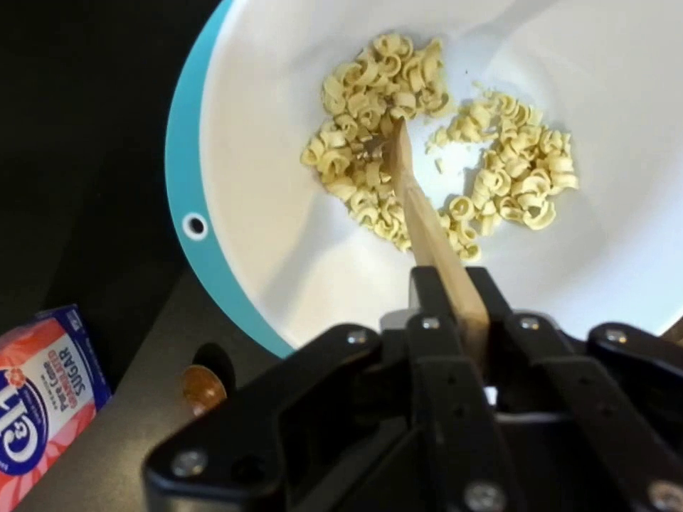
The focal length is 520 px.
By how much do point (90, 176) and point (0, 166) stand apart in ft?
0.251

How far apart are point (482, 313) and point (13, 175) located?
0.455m

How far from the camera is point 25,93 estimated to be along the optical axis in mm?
436

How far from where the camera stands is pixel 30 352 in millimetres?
412

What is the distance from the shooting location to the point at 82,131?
441mm

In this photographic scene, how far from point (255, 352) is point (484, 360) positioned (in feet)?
1.207

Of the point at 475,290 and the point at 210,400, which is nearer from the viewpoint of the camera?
the point at 475,290

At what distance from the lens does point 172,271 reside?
46.8 cm

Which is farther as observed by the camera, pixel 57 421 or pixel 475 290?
pixel 57 421

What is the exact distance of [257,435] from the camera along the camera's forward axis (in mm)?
91

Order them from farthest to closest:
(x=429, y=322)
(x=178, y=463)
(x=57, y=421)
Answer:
(x=57, y=421), (x=429, y=322), (x=178, y=463)

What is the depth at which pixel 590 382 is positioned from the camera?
0.096 meters

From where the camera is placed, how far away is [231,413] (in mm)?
97

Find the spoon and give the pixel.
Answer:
[427, 228]

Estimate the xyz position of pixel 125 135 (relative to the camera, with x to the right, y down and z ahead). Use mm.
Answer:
(-179, -100, 440)

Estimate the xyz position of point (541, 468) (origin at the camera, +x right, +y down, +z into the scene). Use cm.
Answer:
(3.4, 3.6, 8.7)

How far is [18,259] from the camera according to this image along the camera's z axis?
1.553 feet

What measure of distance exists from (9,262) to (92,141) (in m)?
0.138
